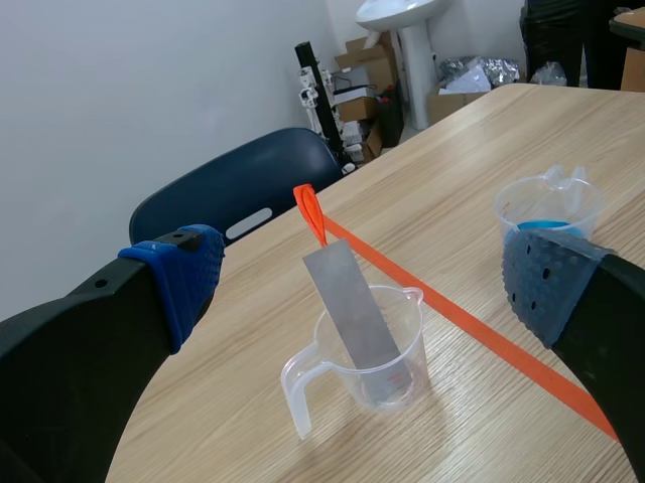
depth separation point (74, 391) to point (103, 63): 44.8 inches
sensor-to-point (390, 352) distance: 14.6 inches
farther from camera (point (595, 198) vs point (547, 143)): point (547, 143)
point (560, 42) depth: 79.3 inches
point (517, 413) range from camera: 12.8 inches
